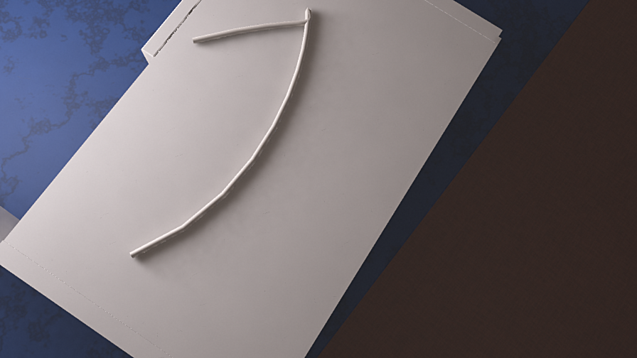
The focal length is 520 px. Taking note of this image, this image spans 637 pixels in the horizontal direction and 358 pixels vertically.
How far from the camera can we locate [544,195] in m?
1.458

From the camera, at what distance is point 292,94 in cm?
47.1

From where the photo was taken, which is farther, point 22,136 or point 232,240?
point 22,136

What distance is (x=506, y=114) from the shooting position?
59.42 inches

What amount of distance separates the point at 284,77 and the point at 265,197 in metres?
0.114

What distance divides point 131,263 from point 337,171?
0.191 m

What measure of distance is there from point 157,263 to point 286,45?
229mm

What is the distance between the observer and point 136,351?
413 mm

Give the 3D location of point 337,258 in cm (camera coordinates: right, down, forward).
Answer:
(1.6, 6.8, 44.3)

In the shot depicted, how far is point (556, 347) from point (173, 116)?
1276 mm

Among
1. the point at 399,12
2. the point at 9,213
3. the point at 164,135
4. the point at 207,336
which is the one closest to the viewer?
the point at 207,336

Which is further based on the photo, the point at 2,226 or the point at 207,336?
the point at 2,226

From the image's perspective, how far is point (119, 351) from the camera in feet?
1.950

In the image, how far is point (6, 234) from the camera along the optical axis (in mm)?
498

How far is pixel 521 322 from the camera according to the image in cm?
137.0

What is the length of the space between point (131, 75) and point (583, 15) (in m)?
1.466

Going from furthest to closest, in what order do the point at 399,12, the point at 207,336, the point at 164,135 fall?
the point at 399,12 → the point at 164,135 → the point at 207,336

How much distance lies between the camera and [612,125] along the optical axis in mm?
1526

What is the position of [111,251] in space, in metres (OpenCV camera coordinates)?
(-0.172, 0.060, 0.431)

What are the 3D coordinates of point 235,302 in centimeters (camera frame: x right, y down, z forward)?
(-6.8, 10.3, 42.8)

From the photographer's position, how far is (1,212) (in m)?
0.583

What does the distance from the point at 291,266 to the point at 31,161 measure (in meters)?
0.398
